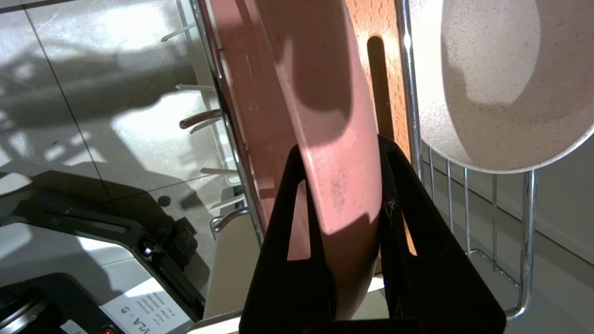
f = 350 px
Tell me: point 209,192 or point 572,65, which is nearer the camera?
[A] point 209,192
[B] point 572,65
[B]
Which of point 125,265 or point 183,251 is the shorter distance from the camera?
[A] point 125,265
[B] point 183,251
[A]
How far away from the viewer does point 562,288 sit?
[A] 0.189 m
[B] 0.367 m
[B]
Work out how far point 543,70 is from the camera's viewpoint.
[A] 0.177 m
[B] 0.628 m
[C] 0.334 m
[A]
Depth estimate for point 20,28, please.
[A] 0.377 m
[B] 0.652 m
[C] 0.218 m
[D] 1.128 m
[B]
